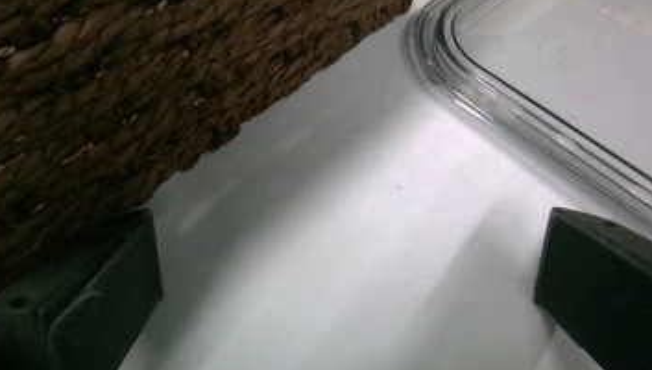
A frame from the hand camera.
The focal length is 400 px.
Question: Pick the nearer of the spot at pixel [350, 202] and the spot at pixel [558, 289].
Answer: the spot at pixel [558, 289]

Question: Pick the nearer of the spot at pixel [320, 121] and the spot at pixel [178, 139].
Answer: the spot at pixel [178, 139]

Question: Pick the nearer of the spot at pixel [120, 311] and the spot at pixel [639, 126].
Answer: the spot at pixel [120, 311]

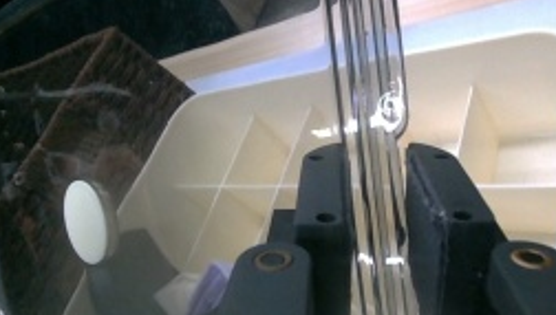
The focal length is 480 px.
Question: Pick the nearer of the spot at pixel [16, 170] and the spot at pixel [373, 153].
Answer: the spot at pixel [373, 153]

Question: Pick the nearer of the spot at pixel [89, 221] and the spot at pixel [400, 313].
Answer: the spot at pixel [400, 313]

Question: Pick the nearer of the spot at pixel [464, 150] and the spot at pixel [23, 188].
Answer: the spot at pixel [464, 150]

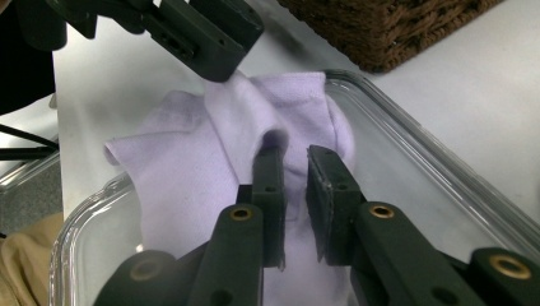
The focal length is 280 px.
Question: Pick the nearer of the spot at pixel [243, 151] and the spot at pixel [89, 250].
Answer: the spot at pixel [243, 151]

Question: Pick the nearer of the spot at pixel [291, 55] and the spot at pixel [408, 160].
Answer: the spot at pixel [408, 160]

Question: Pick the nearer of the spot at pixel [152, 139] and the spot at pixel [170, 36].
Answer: the spot at pixel [170, 36]

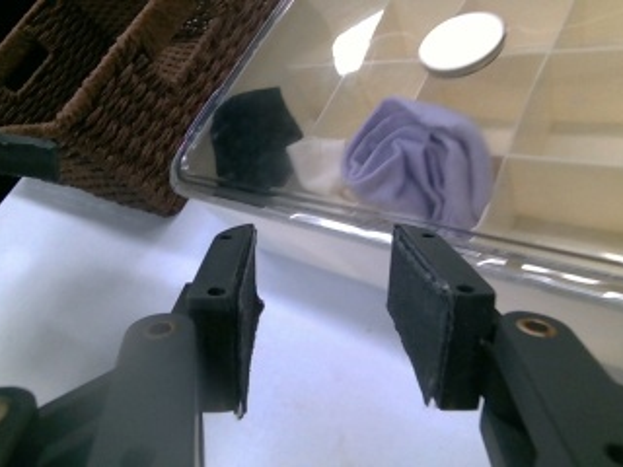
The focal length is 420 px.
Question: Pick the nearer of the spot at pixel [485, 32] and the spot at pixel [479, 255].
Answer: the spot at pixel [479, 255]

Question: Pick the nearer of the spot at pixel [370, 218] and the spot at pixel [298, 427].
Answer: the spot at pixel [370, 218]

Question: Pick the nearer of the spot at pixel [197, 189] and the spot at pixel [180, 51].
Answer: the spot at pixel [197, 189]

